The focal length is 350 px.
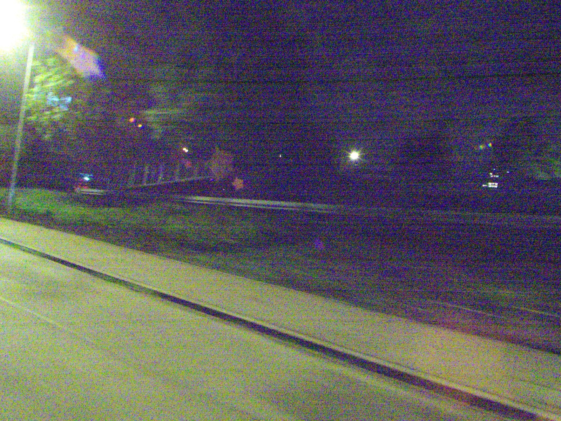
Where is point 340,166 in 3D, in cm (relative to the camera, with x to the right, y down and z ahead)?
(474, -336, 2814)

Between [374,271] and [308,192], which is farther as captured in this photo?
[308,192]

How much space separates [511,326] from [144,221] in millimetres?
11140

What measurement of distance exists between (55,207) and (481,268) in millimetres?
16161

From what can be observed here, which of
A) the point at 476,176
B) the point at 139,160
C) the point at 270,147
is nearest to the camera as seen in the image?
the point at 270,147

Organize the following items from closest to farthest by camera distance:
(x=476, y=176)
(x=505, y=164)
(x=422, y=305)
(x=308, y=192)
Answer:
(x=422, y=305) → (x=476, y=176) → (x=308, y=192) → (x=505, y=164)

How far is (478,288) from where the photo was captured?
266 inches

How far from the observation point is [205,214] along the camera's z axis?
40.2ft

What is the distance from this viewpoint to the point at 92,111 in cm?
1656

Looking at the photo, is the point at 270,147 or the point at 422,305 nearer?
the point at 422,305

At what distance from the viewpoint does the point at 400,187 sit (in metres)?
21.4

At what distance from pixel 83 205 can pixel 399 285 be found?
13837 millimetres

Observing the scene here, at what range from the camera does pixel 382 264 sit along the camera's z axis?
27.3 feet

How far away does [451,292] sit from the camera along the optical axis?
670cm

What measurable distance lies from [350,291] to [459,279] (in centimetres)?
215

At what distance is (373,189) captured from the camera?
66.6 feet

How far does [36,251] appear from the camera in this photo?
8018 millimetres

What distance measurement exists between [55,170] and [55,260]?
4956 cm

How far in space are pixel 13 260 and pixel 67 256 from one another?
108 centimetres

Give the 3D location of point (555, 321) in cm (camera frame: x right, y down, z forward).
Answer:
(417, 162, 547)

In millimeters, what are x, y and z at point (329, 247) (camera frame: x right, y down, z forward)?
(1328, 993, 9658)

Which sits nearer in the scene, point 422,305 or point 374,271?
point 422,305

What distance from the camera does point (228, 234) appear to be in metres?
10.7
